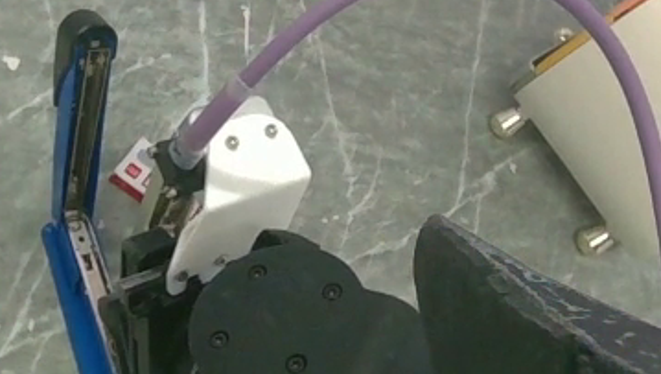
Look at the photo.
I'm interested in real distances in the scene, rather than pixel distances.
distance from point x=92, y=240 to point x=468, y=175:
34.5 centimeters.
point x=593, y=194 depth (from camera):
69.0 centimeters.
larger camera distance point x=468, y=175 or point x=133, y=17:
Point x=468, y=175.
nearest to cam (point x=35, y=196|point x=249, y=46):
Point x=35, y=196.
camera depth of point x=428, y=245:
14.5 centimeters.
point x=92, y=240 distance from lens:
48.9 centimeters.
point x=428, y=245 to point x=249, y=46 straight line:
52.7 centimeters.
